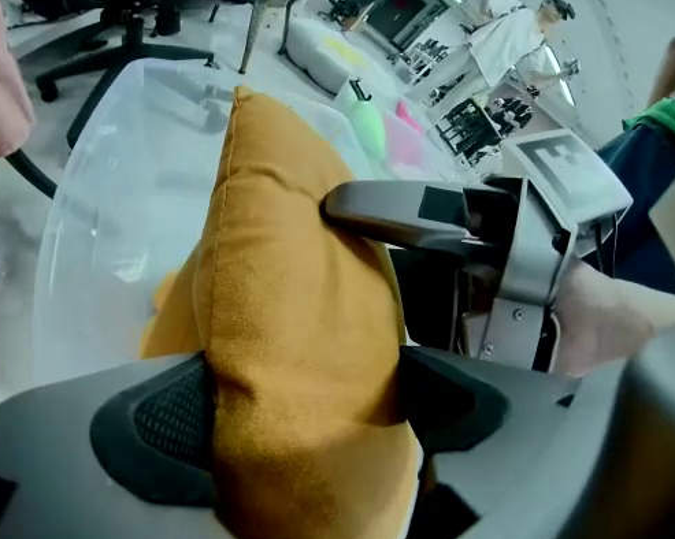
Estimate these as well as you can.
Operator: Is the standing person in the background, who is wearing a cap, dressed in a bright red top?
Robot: No, the top is white.
Operator: How far back from the lens is the pillow located at [279, 309]?
Robot: 6.9 cm
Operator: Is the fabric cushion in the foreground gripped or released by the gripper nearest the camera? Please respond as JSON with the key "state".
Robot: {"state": "gripped"}
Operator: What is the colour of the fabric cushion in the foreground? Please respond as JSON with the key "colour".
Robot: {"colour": "mustard orange"}
